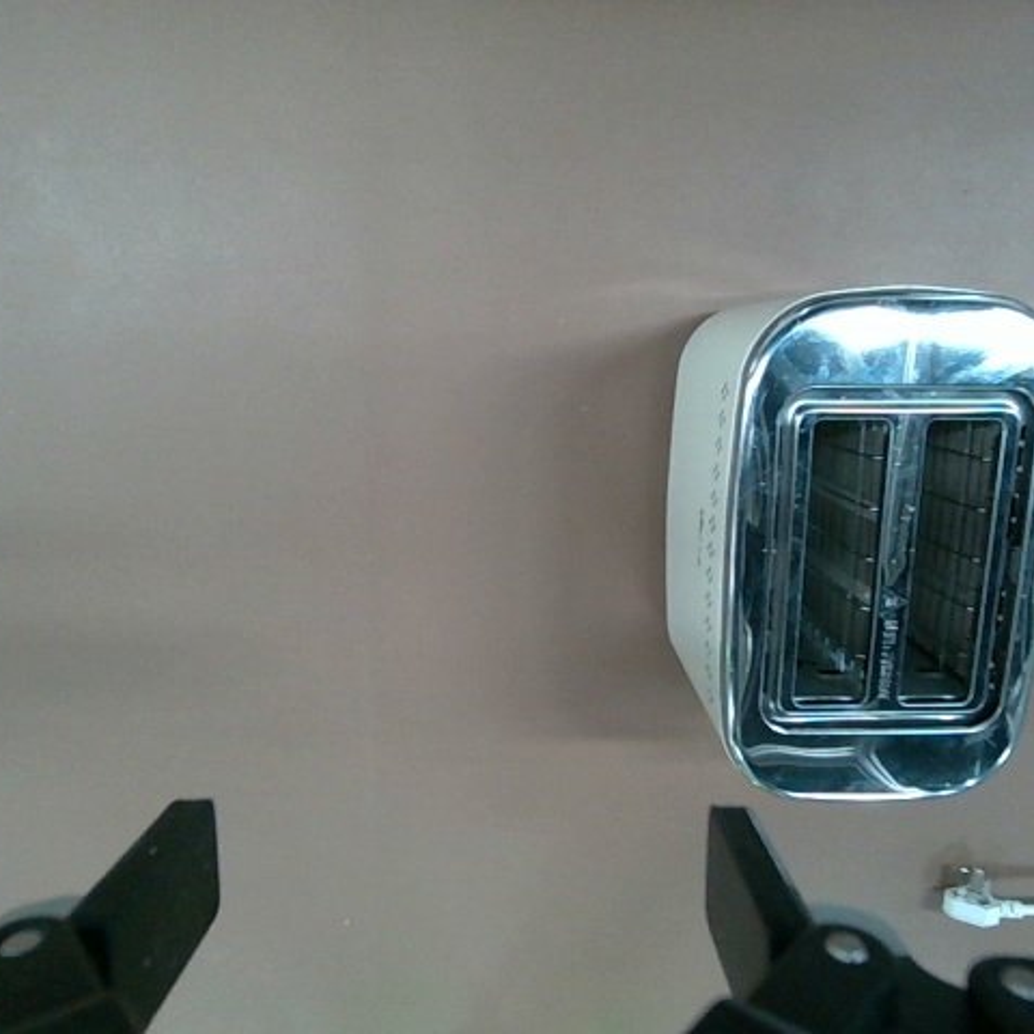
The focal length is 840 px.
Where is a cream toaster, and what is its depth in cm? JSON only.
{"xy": [886, 539], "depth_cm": 38.6}
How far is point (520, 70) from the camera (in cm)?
50.6
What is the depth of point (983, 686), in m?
0.405
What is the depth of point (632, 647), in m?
0.585
